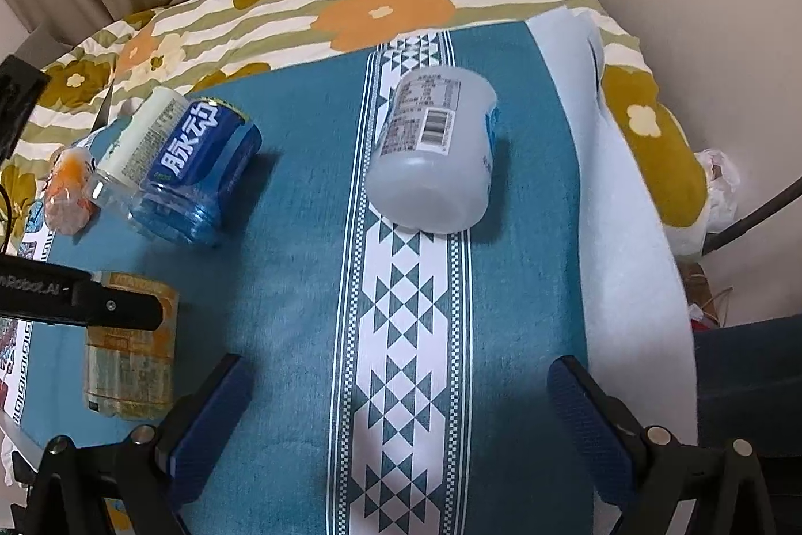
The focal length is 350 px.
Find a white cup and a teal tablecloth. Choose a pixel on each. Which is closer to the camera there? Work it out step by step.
White cup: pixel (433, 160), depth ≈ 14.4 cm
Teal tablecloth: pixel (292, 270), depth ≈ 20.0 cm
Comparison: 14.4 < 20.0
Answer: white cup
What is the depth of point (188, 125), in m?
0.182
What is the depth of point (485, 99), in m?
0.162
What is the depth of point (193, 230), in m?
0.183
